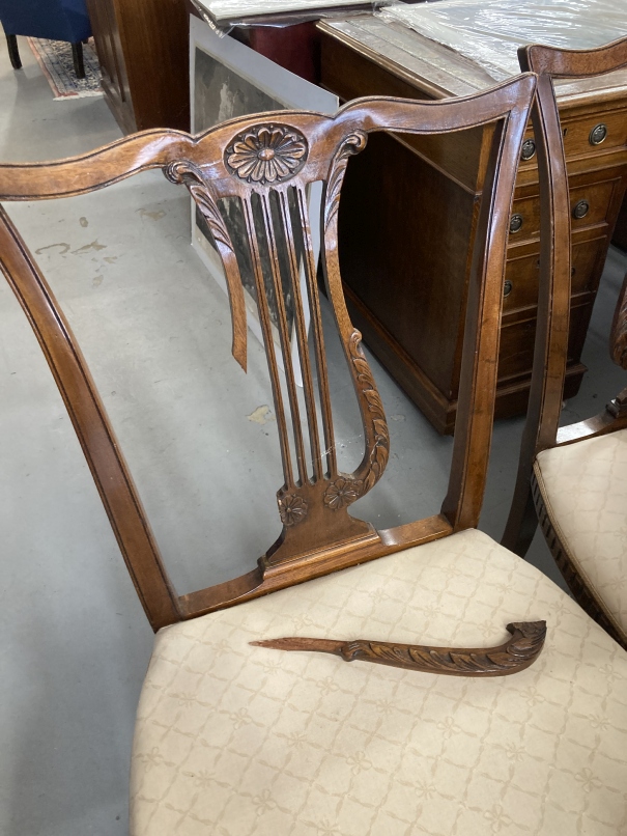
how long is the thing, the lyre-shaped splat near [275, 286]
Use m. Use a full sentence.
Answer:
Measured end to end, the lyre-shaped splat near [275, 286] is approximately 0.45 m.
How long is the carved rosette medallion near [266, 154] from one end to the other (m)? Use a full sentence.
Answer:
The longest side of the carved rosette medallion near [266, 154] is approximately 0.08 m.
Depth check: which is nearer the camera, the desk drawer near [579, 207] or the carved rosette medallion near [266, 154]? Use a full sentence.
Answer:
Of the carved rosette medallion near [266, 154] and the desk drawer near [579, 207], the one nearer the lens is the carved rosette medallion.
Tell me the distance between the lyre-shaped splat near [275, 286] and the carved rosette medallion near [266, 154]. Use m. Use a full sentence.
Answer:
The distance separating the lyre-shaped splat near [275, 286] and the carved rosette medallion near [266, 154] is roughly 0.13 m.
